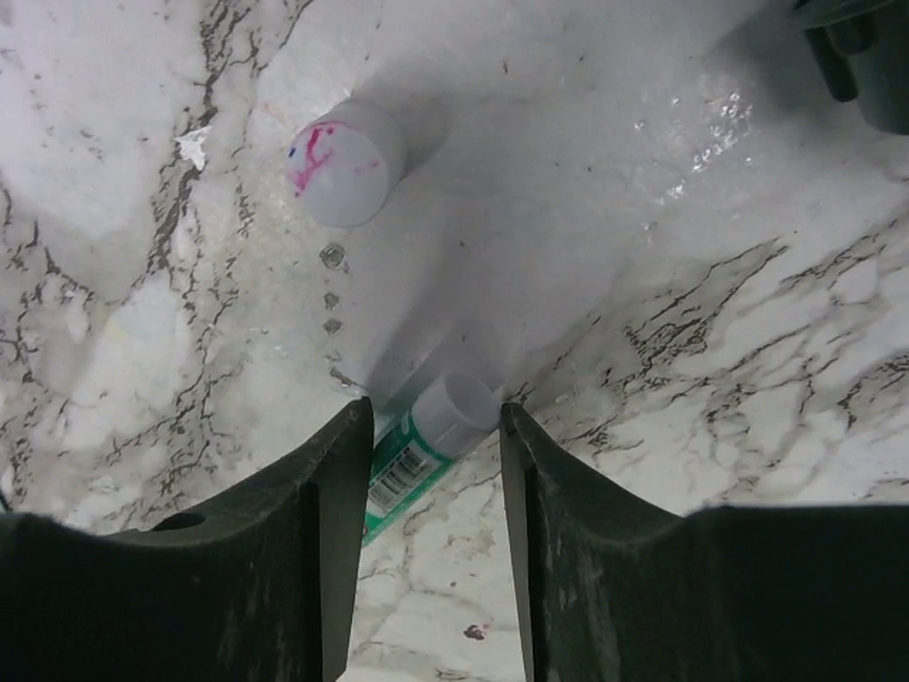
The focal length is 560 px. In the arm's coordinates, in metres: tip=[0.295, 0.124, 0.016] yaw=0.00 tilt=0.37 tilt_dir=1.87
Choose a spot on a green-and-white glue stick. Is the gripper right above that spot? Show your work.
Green-and-white glue stick: pixel (452, 415)
Going straight down, the gripper lands at: (437, 417)
Offset right in the picture ≈ 0.005 m
Offset up in the picture ≈ 0.008 m
Picture right, in the arm's axes = (cos(yaw), sin(yaw)) = (cos(0.00), sin(0.00)) = (1.000, 0.000)
Picture up, in the arm's axes = (-sin(yaw), cos(yaw)) = (0.000, 1.000)
Move = offset right × picture right + offset up × picture up = 0.005 × (1.000, 0.000) + 0.008 × (0.000, 1.000) = (0.005, 0.008) m
Goal = tip + move = (0.295, 0.124) + (0.005, 0.008) = (0.300, 0.132) m
Distance to move = √(0.005² + 0.008²) = 0.009 m
Lined up (within 0.02 m)? 0.009 < 0.02, so yes
